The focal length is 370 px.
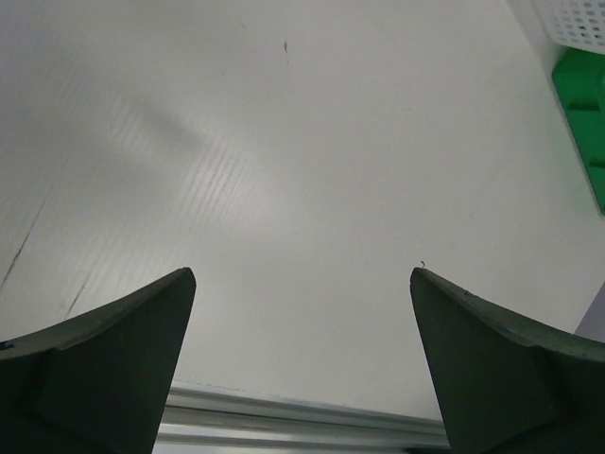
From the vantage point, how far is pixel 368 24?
29.1 cm

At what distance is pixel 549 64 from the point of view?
41.5cm

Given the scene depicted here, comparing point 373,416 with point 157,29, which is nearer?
point 157,29

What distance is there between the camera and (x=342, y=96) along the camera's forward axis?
11.83 inches

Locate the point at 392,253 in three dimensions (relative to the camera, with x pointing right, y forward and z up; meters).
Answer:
(0.106, 0.386, -0.019)

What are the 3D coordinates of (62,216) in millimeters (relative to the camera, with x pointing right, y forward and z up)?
(-146, 236, 12)

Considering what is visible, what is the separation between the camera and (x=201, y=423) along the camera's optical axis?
0.340 metres

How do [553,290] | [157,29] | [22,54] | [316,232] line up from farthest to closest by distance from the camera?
[553,290]
[316,232]
[157,29]
[22,54]

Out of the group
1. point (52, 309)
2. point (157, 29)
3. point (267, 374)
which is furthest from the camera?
point (267, 374)

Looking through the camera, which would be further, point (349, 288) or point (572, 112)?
point (572, 112)

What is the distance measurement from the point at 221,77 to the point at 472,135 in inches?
10.95

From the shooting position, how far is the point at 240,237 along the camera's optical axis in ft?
0.978

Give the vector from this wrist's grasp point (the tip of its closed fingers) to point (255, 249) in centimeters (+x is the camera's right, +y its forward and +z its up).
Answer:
(-2.9, 15.8, 0.5)

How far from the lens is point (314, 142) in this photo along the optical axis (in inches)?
11.88

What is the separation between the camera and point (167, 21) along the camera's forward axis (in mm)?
228

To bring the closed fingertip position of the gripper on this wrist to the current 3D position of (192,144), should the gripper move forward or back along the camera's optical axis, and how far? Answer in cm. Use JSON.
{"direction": "forward", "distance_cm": 10.8}

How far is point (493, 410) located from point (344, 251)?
27.2cm

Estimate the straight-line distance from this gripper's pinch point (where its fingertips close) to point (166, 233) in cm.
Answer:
15.1

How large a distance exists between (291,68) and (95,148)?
0.148m

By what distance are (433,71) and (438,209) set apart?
0.466 feet

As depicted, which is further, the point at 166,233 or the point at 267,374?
the point at 267,374

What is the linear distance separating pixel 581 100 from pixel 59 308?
569 mm

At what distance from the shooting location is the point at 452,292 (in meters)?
0.109

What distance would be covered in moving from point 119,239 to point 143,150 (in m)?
0.064

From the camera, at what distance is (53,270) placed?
0.799ft

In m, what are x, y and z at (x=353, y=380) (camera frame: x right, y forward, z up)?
(0.070, 0.422, -0.168)

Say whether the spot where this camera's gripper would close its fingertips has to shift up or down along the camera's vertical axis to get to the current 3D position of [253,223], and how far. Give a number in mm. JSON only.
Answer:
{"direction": "up", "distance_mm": 26}
